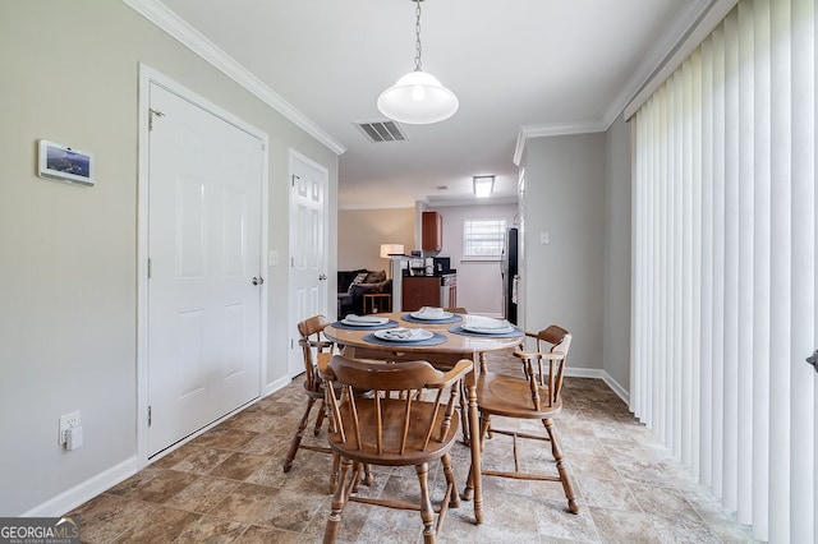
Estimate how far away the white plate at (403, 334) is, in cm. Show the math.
Edges: (373, 335), (434, 335)
Physical span ≈ 26.9 cm
Apparent span = 434 - 373 = 61 px
Focal length ≈ 350 px
Distance = focal length · physical span / apparent span = 350 · 26.9 / 61 = 154.3 cm
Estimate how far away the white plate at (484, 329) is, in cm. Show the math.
Edges: (462, 329), (514, 329)
Physical span ≈ 25.4 cm
Apparent span = 514 - 462 = 52 px
Distance = focal length · physical span / apparent span = 350 · 25.4 / 52 = 171.0 cm
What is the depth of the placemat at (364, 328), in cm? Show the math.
Edges: (330, 325), (398, 324)
Physical span ≈ 35.5 cm
Apparent span = √((398 - 330)² + (325 - 324)²) = 68 px
Distance = focal length · physical span / apparent span = 350 · 35.5 / 68 = 182.7 cm
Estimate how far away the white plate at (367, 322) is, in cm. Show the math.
Edges: (339, 322), (389, 322)
Physical span ≈ 26.4 cm
Apparent span = 389 - 339 = 50 px
Distance = focal length · physical span / apparent span = 350 · 26.4 / 50 = 184.8 cm
